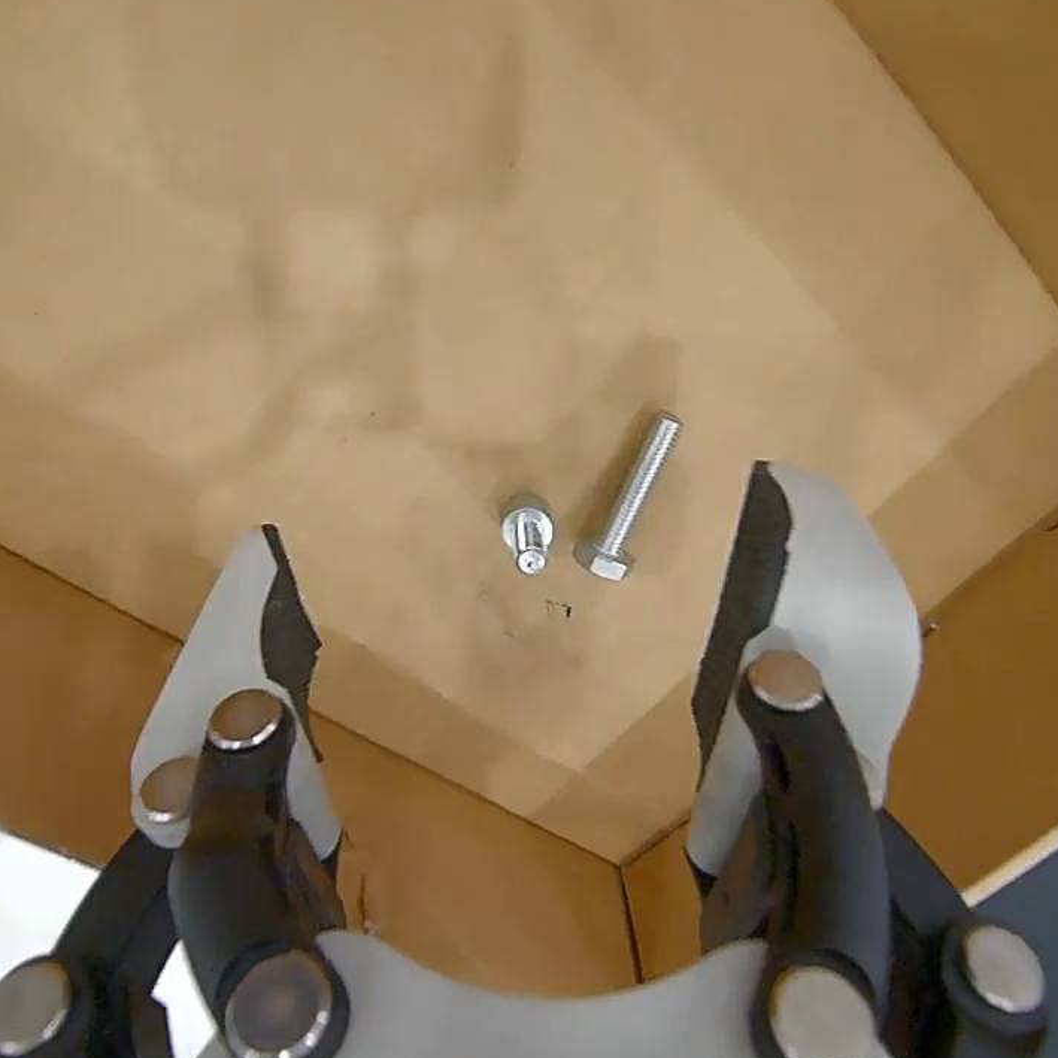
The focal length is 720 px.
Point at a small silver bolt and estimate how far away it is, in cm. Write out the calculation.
Location: (526, 518)
Edges: (528, 496), (528, 575)
Span in pixels = 575 − 496 = 79 px
Physical span ≈ 1.9 cm
Distance from the camera = focal length × physical span ÷ span in pixels = 720 × 1.9 ÷ 79 = 17.3 cm
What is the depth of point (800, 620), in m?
0.092
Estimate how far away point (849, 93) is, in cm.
13.6
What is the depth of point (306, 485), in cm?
16.8
